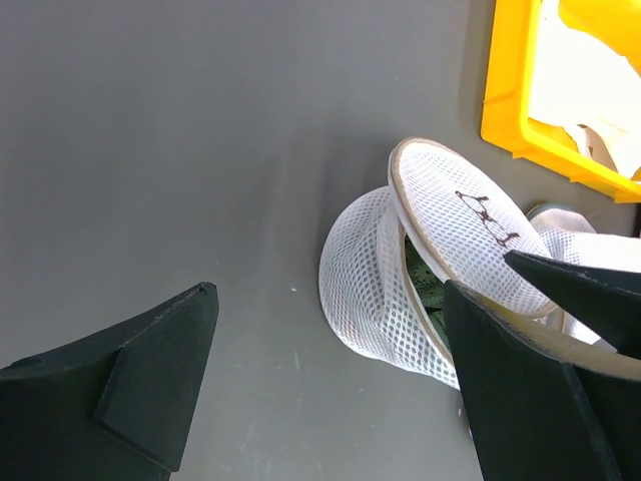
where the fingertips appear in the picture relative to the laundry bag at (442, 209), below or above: below
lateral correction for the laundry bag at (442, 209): right 7 centimetres
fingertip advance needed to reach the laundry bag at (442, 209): 10 centimetres
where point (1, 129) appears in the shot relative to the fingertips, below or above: above
